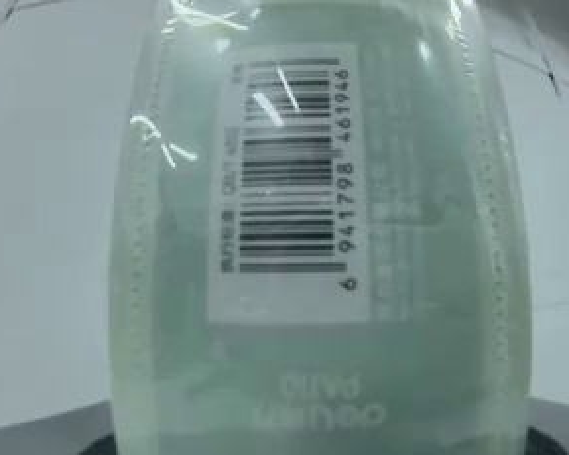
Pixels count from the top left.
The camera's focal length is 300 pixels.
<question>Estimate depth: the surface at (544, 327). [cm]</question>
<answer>70.0</answer>
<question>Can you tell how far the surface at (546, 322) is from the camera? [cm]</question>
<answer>70.5</answer>
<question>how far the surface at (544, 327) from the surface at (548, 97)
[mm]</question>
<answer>1047</answer>
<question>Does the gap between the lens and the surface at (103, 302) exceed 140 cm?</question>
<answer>No.</answer>
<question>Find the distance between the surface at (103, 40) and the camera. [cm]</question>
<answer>83.2</answer>
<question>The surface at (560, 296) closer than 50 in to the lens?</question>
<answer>Yes.</answer>
